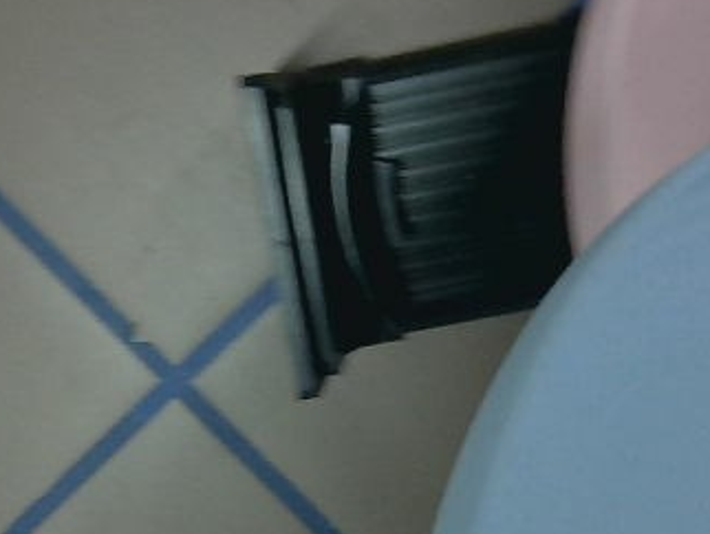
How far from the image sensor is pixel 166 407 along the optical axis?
17.89 inches

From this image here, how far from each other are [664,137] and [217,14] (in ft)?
0.605

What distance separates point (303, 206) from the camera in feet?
1.285

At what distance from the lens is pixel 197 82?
16.91 inches

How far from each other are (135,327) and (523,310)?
0.168m

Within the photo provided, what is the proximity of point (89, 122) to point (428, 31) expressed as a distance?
5.72 inches

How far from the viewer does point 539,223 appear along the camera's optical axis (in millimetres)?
409

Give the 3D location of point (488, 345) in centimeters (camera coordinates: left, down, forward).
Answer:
(-5.8, 3.4, 44.5)

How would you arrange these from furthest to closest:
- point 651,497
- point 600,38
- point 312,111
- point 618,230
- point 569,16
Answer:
point 569,16
point 312,111
point 600,38
point 651,497
point 618,230

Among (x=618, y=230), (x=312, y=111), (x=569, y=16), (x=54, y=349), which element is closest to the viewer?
(x=618, y=230)

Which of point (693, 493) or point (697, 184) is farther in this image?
point (693, 493)

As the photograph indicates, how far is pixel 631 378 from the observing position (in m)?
0.206

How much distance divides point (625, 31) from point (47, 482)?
0.316 metres

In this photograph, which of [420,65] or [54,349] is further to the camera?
[54,349]

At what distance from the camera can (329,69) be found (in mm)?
412

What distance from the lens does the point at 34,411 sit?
456 millimetres

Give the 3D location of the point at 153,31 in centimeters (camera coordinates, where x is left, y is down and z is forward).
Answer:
(8.3, -9.5, 42.7)

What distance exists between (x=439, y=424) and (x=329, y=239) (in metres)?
0.108

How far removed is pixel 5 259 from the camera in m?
0.445

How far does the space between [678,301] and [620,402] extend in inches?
0.91

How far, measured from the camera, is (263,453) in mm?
457

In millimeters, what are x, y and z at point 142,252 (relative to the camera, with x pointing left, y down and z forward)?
(92, -6, 443)

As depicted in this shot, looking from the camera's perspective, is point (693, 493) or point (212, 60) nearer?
point (693, 493)
